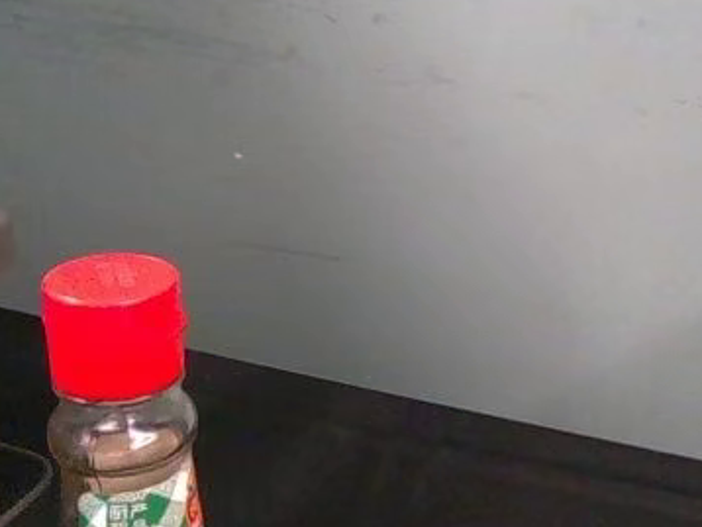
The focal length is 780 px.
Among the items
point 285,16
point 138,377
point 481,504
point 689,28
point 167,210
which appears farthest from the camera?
point 167,210

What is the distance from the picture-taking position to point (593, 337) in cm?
70.0

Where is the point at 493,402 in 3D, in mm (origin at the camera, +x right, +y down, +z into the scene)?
(142, 139, 760)

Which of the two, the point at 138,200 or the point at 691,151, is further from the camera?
the point at 138,200

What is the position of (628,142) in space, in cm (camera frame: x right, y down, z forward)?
(23.0, -10.1, 63.0)

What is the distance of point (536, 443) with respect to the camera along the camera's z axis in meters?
0.391

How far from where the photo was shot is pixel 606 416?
726 mm

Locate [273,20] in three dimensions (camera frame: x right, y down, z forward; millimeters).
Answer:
(-67, -214, 695)

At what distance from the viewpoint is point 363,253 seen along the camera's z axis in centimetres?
74.5

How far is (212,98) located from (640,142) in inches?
15.28

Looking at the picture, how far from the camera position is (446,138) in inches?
26.73

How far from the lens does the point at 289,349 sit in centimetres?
81.4

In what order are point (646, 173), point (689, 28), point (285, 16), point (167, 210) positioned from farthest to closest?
point (167, 210), point (285, 16), point (646, 173), point (689, 28)

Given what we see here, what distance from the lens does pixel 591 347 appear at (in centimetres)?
70.5

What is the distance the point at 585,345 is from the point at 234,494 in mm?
449

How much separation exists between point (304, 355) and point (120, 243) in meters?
0.229

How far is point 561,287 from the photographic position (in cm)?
69.2

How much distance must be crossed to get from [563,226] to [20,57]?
21.89 inches

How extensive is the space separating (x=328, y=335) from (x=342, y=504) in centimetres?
45.2

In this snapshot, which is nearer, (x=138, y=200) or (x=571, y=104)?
(x=571, y=104)

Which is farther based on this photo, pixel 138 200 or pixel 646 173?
pixel 138 200

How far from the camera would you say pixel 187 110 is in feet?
2.472

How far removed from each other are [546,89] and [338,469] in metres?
0.401
